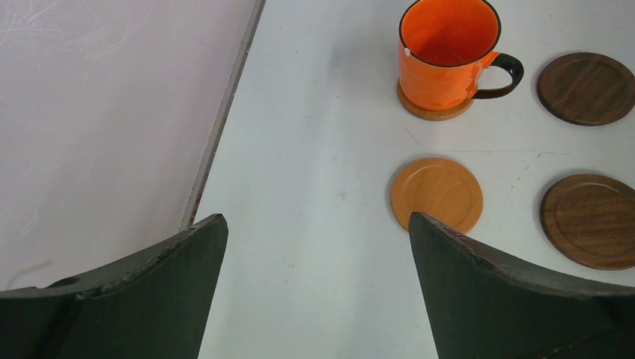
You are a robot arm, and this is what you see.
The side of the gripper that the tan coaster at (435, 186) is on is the right.
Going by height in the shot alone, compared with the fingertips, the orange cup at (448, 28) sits higher.
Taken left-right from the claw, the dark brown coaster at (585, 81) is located 28 cm right.
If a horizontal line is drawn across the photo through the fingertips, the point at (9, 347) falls below it.
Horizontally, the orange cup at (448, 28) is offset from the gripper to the right.
